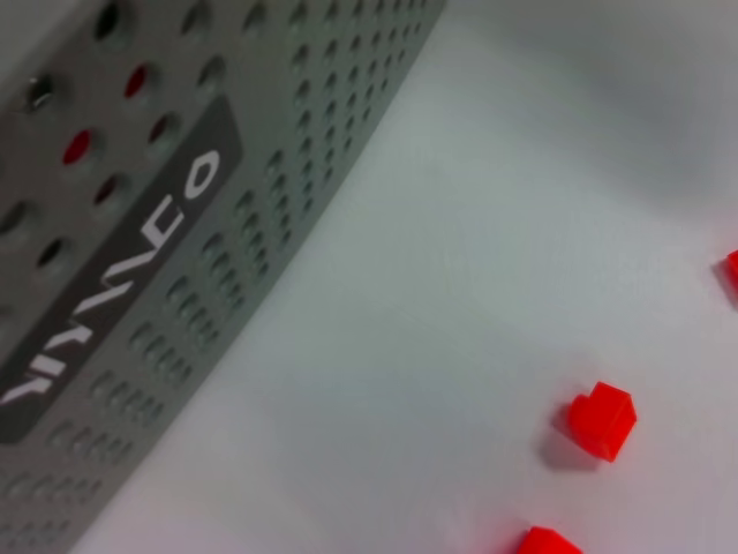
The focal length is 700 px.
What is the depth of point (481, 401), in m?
0.201
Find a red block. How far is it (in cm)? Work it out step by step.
Position in the image: (601, 420)
Opposite edges: (584, 448), (617, 389)
Span in the image = √((617 - 584)² + (448 - 389)²) = 68 px
Physical span ≈ 1.9 cm
Distance from the camera = focal length × physical span / span in the image = 700 × 1.9 / 68 = 19.6 cm
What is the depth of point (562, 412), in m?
0.202
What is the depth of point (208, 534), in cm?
18.6
